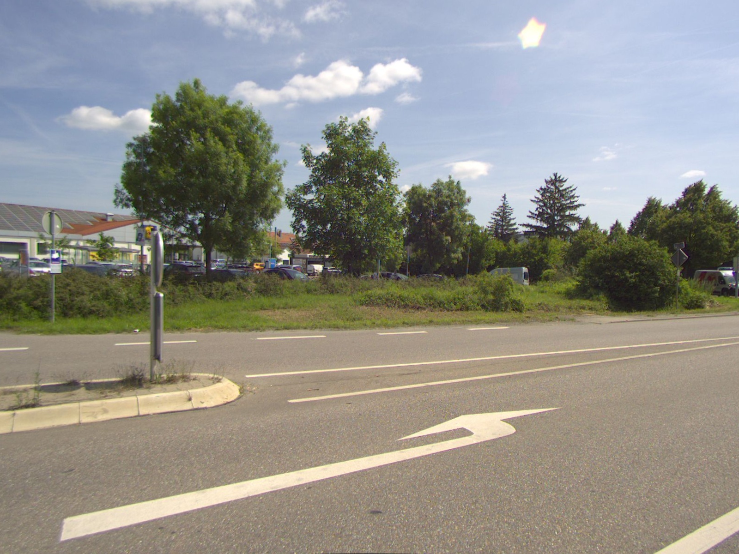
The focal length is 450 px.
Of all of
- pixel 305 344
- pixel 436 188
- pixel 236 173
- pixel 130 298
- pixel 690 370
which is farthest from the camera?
pixel 436 188

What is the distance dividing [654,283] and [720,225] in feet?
58.1

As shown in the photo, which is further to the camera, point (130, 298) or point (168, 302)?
point (168, 302)

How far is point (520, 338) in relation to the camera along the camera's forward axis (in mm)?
10908

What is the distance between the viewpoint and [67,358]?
7.47 meters

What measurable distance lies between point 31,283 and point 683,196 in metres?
47.3

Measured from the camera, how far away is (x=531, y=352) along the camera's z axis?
896cm

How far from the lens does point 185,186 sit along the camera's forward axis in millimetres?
15800

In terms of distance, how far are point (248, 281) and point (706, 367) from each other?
14.1 m

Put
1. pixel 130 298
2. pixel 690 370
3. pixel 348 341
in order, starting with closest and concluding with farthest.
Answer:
1. pixel 690 370
2. pixel 348 341
3. pixel 130 298

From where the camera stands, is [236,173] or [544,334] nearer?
[544,334]

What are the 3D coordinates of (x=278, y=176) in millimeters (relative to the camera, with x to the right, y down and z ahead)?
(-3712, -3933, 18582)

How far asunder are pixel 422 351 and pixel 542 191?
72014 mm

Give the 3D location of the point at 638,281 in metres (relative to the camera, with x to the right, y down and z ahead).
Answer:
(16.10, 0.25, 27.19)

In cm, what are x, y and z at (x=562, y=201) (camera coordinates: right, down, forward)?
(3012, -1130, 7117)

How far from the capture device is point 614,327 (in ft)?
44.9

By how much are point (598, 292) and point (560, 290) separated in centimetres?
352

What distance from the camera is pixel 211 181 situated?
1578 cm

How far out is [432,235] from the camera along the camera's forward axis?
32.1 meters

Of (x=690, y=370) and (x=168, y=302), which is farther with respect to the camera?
(x=168, y=302)

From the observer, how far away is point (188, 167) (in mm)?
17330

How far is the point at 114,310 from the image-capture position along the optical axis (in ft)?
43.3

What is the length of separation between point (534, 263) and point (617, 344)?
46.0 meters
